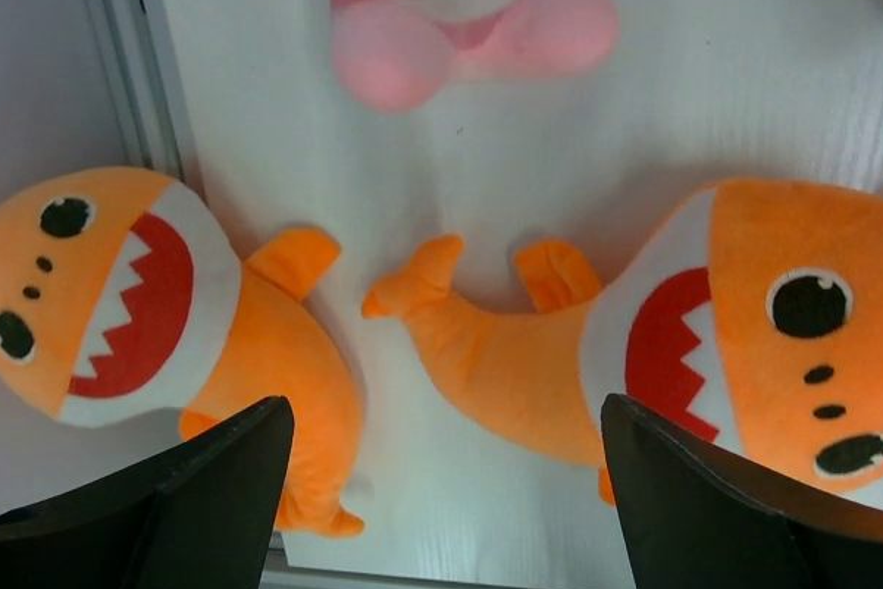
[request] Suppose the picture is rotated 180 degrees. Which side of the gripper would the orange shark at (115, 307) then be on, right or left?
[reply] right
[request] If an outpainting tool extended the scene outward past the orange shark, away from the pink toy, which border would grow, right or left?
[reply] left
